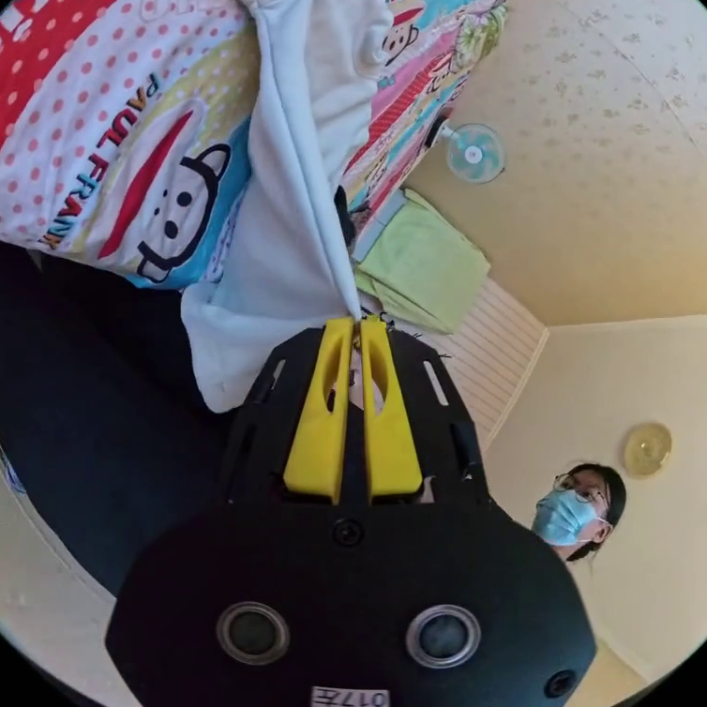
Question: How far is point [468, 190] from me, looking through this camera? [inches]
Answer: 72.8 inches

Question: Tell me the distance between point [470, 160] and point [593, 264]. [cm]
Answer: 141.1 centimeters

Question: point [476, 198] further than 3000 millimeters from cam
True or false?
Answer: false

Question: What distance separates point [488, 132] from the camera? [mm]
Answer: 1049 millimeters

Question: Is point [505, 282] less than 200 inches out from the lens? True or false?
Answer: true

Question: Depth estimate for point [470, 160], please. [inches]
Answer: 47.7 inches

